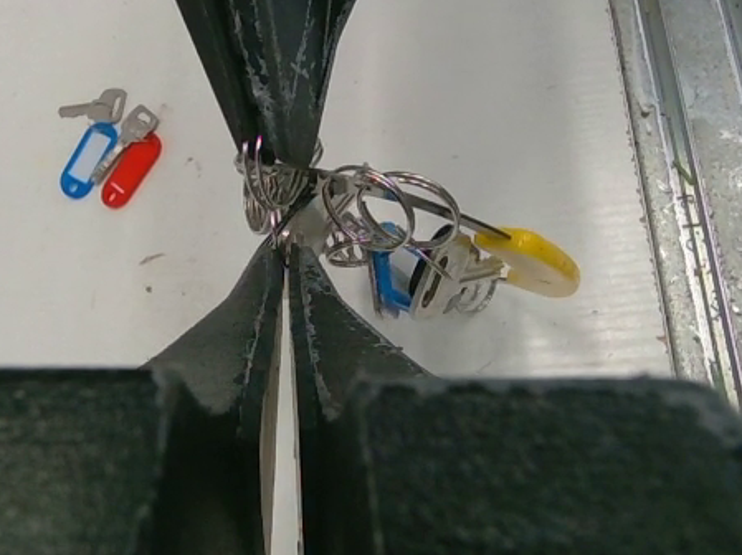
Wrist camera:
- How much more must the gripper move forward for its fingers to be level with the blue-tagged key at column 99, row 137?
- 0.183 m
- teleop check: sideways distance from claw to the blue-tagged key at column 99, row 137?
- Left 0.115 m
